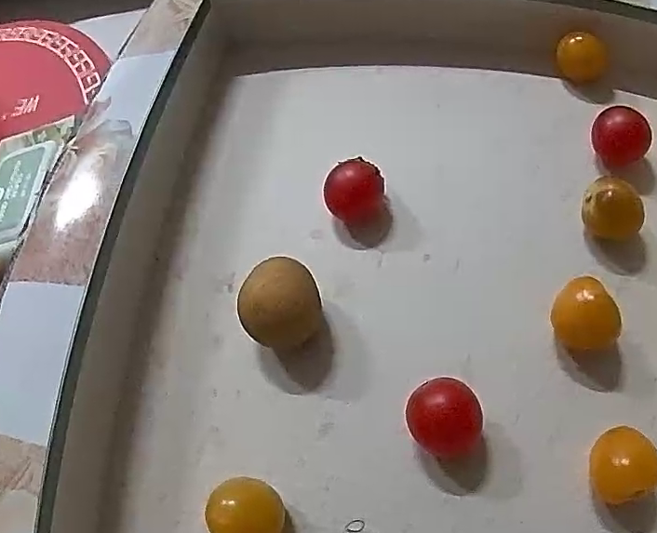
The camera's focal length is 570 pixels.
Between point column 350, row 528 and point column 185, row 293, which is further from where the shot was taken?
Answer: point column 185, row 293
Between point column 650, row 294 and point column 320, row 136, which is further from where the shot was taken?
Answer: point column 320, row 136
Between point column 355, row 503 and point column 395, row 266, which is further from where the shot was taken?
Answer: point column 395, row 266
